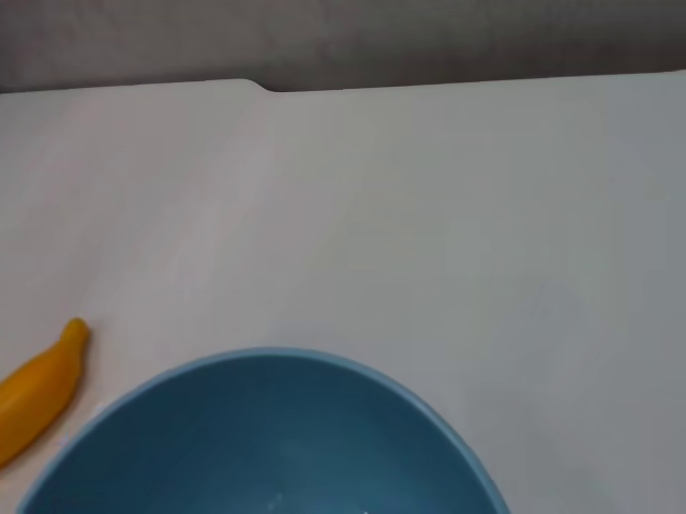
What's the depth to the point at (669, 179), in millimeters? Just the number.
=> 359
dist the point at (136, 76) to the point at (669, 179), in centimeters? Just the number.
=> 52.0
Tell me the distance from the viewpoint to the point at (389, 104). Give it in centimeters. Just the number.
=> 50.6
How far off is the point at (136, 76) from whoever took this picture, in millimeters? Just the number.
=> 668
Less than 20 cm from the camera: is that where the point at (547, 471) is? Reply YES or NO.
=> NO
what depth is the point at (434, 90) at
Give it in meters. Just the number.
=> 0.500
